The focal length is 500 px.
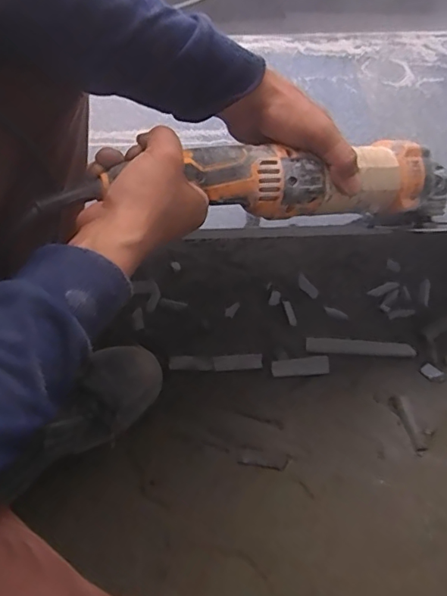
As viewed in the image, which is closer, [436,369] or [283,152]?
[283,152]

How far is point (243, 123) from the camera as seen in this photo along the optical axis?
0.454 meters

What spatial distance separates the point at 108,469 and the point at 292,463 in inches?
8.94

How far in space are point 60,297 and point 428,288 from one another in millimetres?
607

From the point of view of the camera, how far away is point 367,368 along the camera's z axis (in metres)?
0.670

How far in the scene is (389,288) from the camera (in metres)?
0.748

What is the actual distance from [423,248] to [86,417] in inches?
21.35

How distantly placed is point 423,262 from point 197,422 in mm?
418

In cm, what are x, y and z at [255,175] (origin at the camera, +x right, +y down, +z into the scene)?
(2.8, -10.6, 42.9)

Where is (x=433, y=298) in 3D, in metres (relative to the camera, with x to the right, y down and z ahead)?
(0.317, 0.001, 0.751)

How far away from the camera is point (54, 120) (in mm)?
398

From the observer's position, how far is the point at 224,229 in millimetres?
558

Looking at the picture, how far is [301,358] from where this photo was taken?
67.3 cm

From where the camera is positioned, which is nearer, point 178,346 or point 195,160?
point 195,160

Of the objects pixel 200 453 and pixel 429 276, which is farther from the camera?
pixel 429 276

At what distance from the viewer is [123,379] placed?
0.602 metres

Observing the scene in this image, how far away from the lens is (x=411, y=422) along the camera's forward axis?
24.95 inches

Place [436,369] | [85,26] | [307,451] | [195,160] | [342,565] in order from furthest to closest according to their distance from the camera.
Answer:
[436,369] > [307,451] > [342,565] > [195,160] > [85,26]

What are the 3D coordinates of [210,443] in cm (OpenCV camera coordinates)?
(-1.6, 18.4, 62.7)

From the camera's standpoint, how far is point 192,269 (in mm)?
763

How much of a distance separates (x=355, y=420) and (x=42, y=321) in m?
0.465

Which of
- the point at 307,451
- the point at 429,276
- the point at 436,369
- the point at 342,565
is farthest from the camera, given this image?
the point at 429,276

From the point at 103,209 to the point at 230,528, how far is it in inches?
16.30
